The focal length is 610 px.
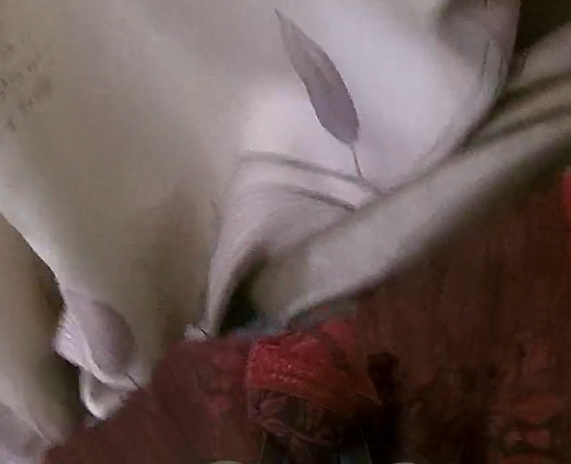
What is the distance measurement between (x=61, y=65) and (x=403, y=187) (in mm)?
220

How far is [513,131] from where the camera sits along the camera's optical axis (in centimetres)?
28.3

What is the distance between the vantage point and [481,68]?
265 mm

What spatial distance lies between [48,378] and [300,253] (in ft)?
1.081

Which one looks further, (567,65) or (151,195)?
(151,195)

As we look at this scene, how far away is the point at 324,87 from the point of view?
1.175 ft

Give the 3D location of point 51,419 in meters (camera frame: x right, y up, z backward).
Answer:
(-0.237, -0.183, -0.571)

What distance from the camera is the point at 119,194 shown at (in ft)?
1.280

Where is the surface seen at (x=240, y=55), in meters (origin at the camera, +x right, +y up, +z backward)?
(-0.029, 0.113, -0.386)

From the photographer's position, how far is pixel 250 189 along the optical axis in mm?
396

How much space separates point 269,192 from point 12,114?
164mm

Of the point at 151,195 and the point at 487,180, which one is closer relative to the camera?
the point at 487,180

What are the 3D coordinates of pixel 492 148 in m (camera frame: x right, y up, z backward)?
(0.099, 0.042, -0.287)

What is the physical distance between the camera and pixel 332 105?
1.175ft

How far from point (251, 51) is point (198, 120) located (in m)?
0.065

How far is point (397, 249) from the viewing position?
0.316 meters

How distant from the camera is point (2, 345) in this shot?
52.7 cm

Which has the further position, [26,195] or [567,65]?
[26,195]

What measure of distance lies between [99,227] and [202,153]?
91 millimetres

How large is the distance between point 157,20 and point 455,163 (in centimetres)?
21.3

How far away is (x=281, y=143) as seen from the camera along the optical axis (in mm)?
393
